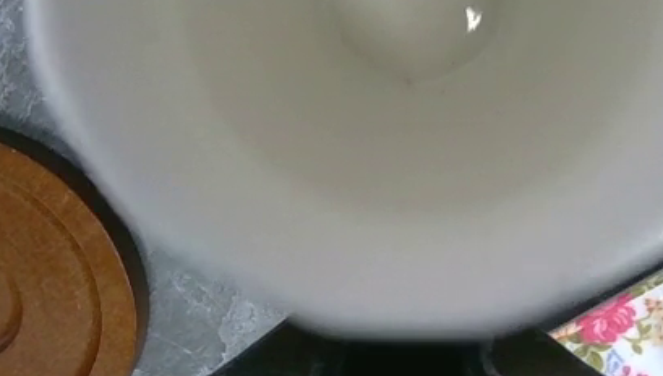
Along the camera's viewing axis, point column 216, row 341 is 9 in out.
Relative to the camera, point column 276, row 247 sits at a depth of 4 in.
Along the camera's viewing axis, point column 221, row 119 is 4 in out.
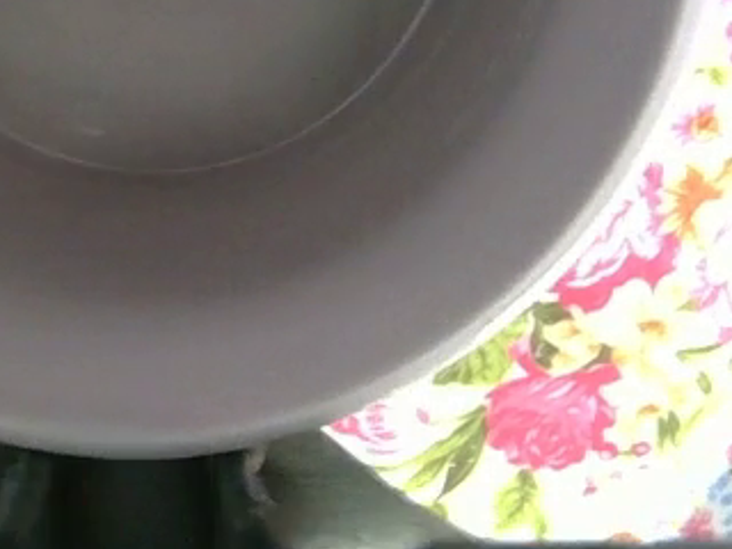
Along the camera's viewing axis, point column 605, row 179 is 3 in out.
Relative to the camera, point column 209, row 463 sits at a depth of 4 in.
Along the camera's viewing axis, point column 616, row 339 is 8 in out.
